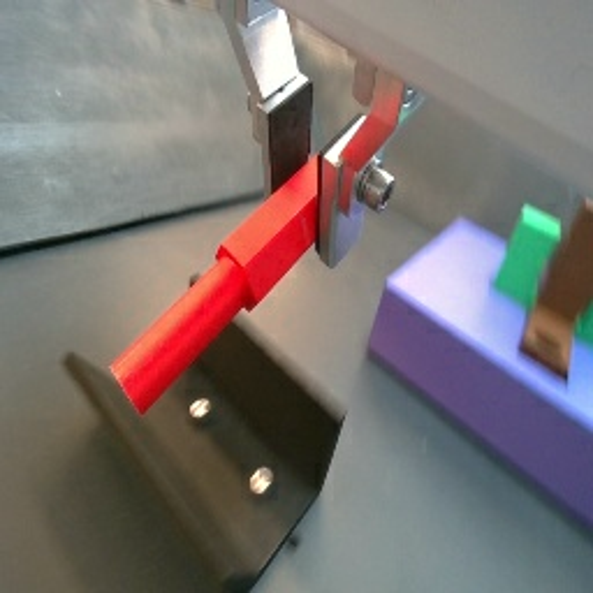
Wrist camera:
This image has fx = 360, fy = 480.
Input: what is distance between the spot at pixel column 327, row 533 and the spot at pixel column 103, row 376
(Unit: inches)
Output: 5.5 in
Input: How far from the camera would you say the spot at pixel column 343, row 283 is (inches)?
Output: 15.3 in
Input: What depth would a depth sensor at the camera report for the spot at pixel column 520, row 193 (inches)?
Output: 19.1 in
